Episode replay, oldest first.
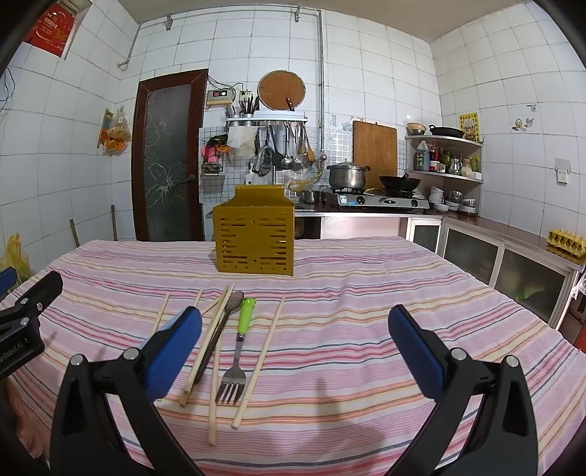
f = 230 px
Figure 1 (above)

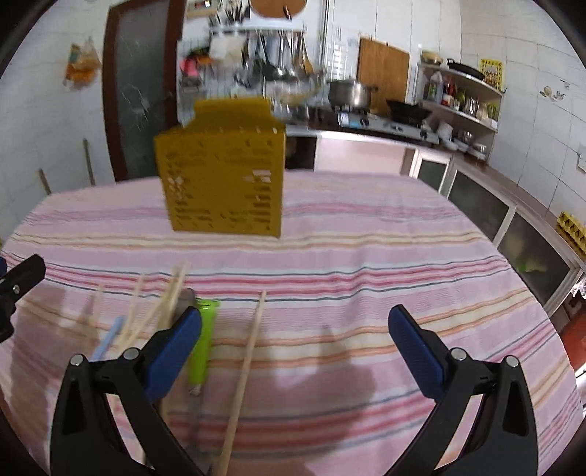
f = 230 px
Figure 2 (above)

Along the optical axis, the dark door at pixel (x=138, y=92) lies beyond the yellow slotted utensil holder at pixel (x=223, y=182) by seventy-eight centimetres.
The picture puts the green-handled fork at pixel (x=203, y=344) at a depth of sixteen centimetres.
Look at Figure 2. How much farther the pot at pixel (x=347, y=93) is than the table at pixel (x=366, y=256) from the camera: seventy-two centimetres.
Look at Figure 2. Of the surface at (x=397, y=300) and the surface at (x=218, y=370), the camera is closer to the surface at (x=218, y=370).
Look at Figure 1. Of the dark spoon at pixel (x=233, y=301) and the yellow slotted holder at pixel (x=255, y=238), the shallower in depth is the dark spoon.
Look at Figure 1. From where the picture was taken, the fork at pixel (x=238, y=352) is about twenty-two centimetres away.
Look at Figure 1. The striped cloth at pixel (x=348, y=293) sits thirty-four centimetres from the camera.
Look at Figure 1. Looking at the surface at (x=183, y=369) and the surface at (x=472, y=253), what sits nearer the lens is the surface at (x=183, y=369).
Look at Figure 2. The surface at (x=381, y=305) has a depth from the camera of twenty-one centimetres.
